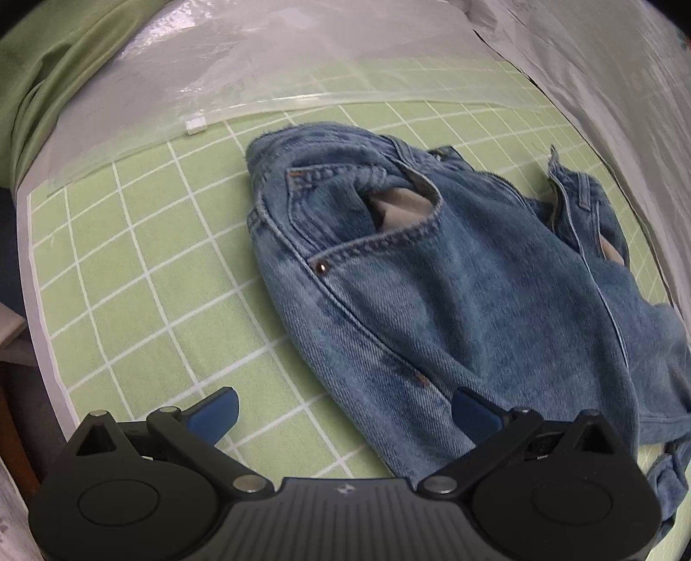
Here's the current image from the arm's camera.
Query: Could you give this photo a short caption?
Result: Gripper above rumpled clothing on a grid surface
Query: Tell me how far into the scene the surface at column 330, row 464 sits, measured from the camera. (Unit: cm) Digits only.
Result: 17
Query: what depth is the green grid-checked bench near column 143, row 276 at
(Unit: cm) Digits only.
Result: 17
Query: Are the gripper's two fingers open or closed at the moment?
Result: The gripper's fingers are open, with a wide gap between them.
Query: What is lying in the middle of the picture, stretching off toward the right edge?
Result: It is a pair of blue denim jeans.
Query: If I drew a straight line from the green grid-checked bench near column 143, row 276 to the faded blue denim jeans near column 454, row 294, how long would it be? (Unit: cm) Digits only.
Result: 19
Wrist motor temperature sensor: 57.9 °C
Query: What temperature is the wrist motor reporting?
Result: The wrist motor is reporting 57.9 °C.
